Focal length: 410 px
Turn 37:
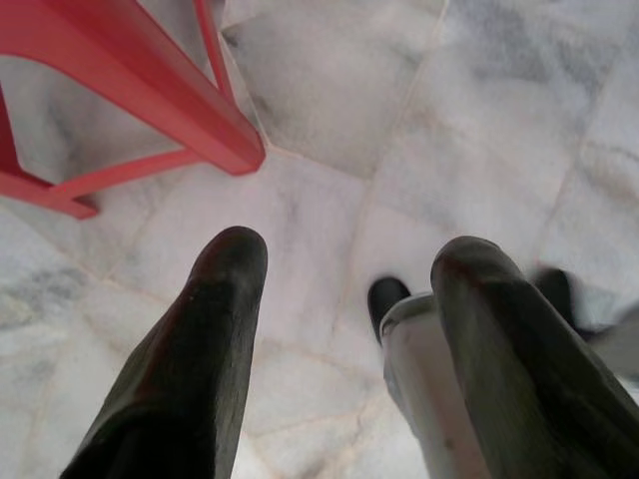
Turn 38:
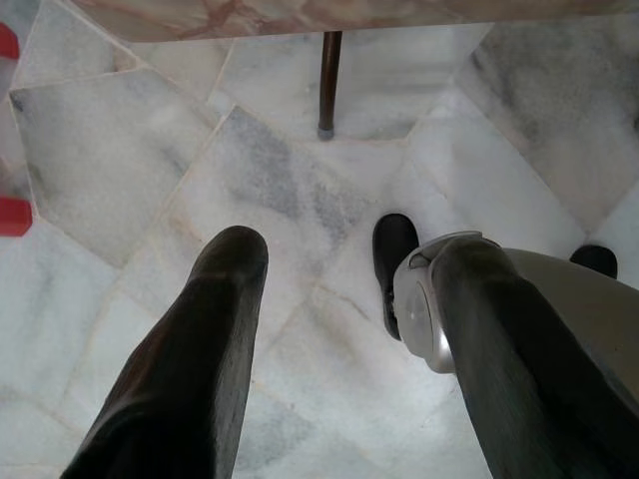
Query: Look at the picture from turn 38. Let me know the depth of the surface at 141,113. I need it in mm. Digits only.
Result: 649
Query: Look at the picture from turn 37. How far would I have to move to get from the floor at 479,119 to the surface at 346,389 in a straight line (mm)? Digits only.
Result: 466
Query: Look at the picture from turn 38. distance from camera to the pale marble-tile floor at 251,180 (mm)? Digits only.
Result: 642
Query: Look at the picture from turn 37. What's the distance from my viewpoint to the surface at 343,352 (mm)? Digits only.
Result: 627
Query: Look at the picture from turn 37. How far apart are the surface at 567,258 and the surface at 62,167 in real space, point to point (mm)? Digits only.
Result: 808
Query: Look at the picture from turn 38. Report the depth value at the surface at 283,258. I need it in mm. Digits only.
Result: 648
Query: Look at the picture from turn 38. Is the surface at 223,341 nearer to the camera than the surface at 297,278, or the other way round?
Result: surface at 223,341
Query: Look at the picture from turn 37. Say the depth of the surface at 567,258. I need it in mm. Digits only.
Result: 619
